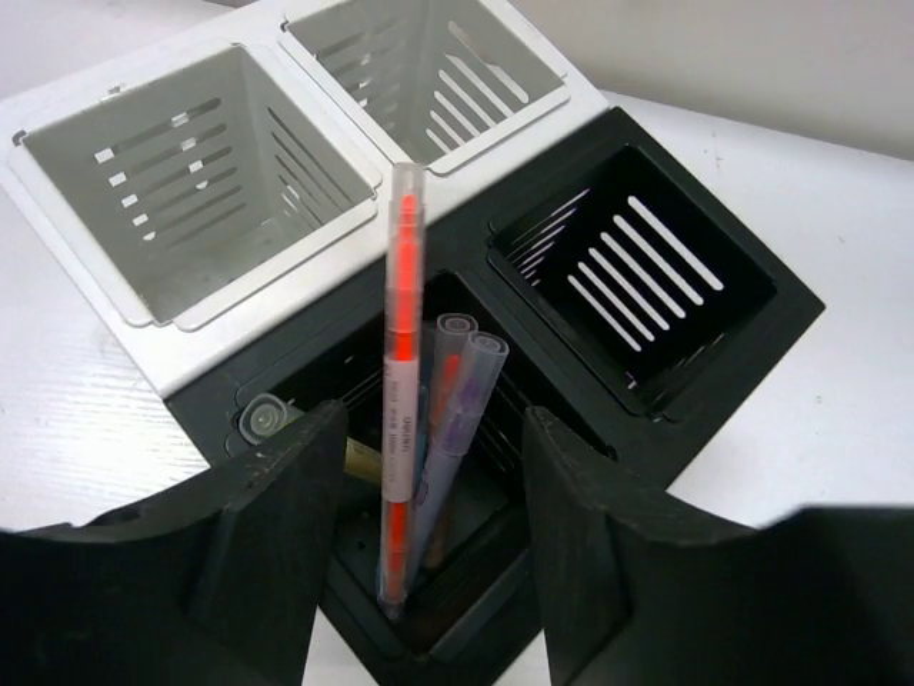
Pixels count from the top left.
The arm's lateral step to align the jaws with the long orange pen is 0.006 m to the left.
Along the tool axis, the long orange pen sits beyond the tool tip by 0.013 m.
